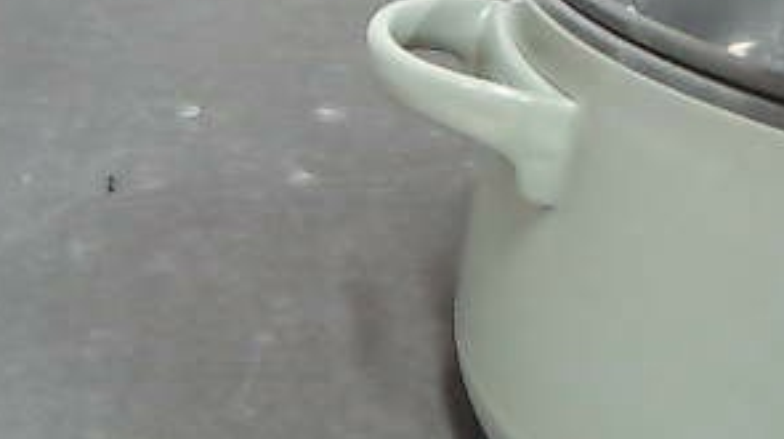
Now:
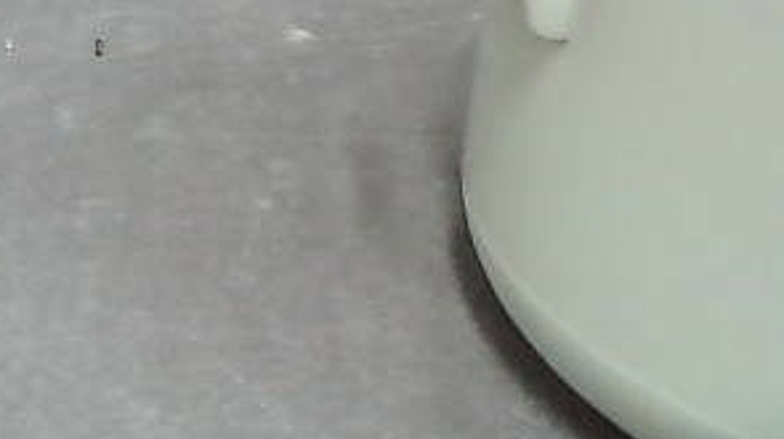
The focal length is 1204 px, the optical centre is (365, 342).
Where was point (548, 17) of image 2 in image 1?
[537, 185]
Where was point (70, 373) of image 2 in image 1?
out of view
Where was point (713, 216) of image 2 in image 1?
[690, 374]
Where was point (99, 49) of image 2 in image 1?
[112, 185]
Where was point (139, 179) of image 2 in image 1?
[146, 312]
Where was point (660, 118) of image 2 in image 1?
[641, 282]
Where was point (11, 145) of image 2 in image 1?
[25, 276]
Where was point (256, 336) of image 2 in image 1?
out of view
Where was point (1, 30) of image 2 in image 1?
[18, 165]
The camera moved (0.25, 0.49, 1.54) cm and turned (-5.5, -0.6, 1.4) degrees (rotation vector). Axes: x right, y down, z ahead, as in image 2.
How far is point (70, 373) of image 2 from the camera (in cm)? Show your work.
Same point in image 1: out of view, so can't triangulate
Estimated depth ≈ 31.0 cm
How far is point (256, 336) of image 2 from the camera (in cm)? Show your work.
Same point in image 1: out of view, so can't triangulate
Estimated depth ≈ 32.5 cm
